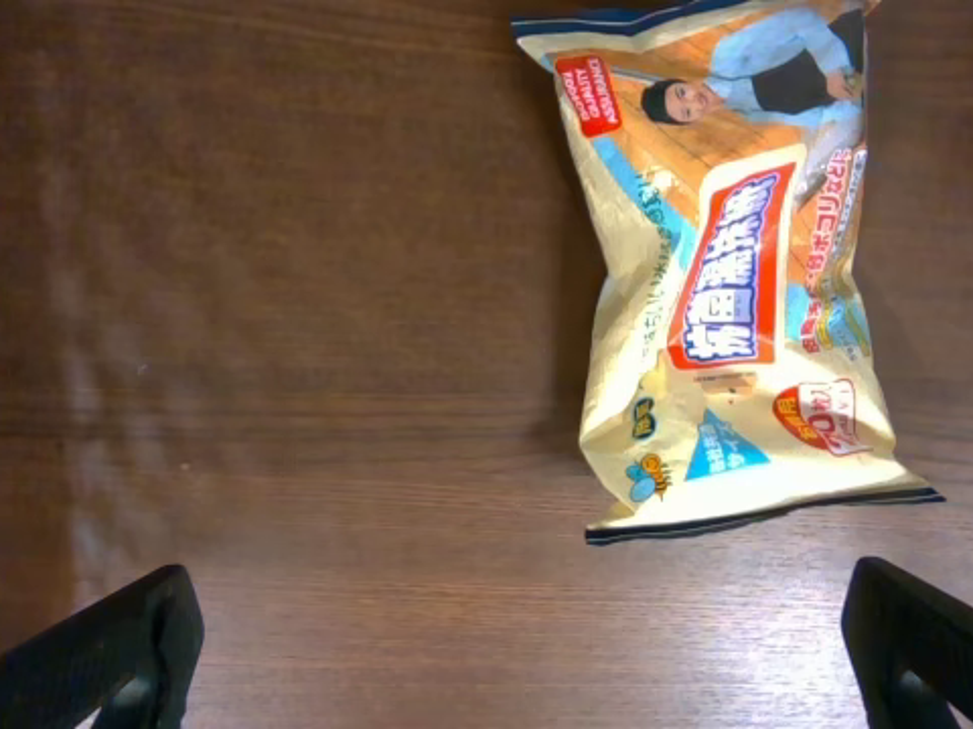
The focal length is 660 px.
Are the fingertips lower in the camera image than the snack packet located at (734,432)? Yes.
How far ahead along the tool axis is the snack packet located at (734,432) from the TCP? Approx. 14.9cm.
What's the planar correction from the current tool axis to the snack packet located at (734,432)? 8.0cm to the right and 6.3cm down.
